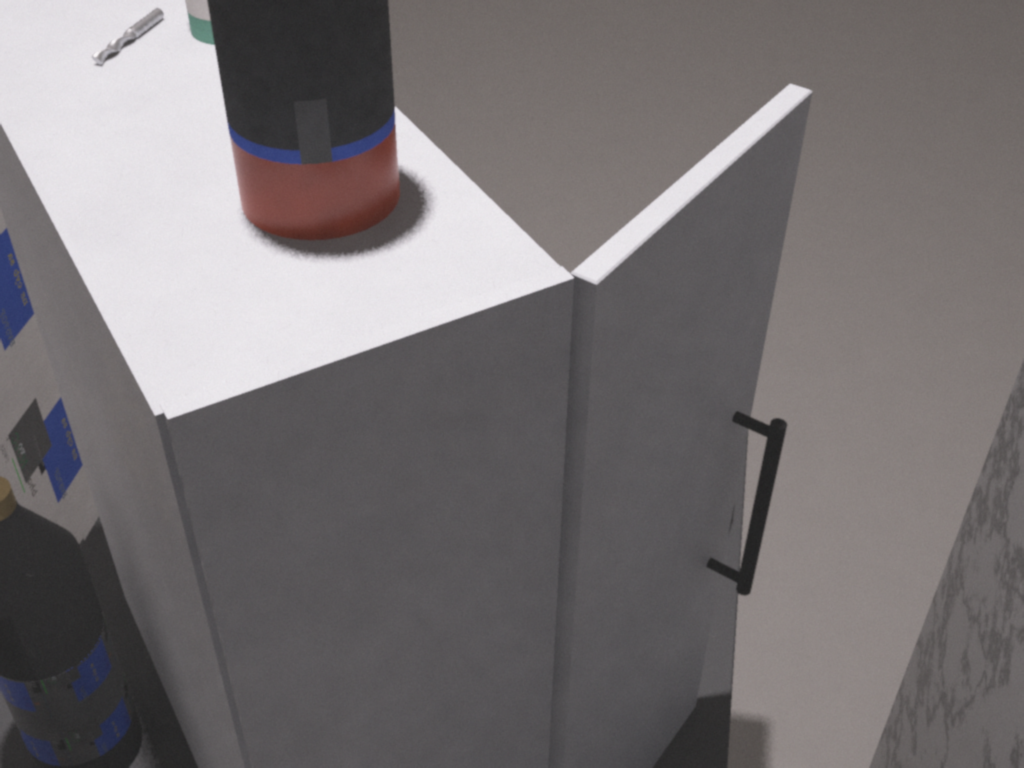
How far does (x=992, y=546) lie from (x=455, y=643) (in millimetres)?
798

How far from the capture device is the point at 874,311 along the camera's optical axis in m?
2.890

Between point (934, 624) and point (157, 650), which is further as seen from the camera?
point (934, 624)

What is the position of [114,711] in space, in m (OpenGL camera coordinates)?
(-0.317, -0.261, -0.964)

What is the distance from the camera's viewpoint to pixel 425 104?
3627 mm

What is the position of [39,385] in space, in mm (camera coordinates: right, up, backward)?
(-511, -2, -1311)

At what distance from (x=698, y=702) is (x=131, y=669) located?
0.505m

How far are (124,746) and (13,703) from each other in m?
0.111

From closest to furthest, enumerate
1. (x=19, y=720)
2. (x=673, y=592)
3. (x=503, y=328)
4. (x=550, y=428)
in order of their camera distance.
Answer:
(x=503, y=328)
(x=550, y=428)
(x=673, y=592)
(x=19, y=720)

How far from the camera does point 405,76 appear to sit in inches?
147.98

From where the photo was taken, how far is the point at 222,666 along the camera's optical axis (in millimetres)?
573

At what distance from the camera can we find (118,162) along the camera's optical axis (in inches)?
23.72

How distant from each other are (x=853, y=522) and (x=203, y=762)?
1716mm

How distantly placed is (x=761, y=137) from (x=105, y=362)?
346 mm

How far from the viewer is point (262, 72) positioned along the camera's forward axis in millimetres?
500

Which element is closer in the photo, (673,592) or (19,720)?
(673,592)

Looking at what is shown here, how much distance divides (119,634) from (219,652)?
59.9 cm

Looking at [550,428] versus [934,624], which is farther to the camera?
[934,624]

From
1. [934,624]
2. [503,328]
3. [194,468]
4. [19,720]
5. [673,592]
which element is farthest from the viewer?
[934,624]

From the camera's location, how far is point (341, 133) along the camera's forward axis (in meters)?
0.522

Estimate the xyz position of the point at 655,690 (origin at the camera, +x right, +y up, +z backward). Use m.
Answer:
(0.108, -0.231, -0.914)

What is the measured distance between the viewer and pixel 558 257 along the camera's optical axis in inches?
119.83

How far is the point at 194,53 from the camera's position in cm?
69.2
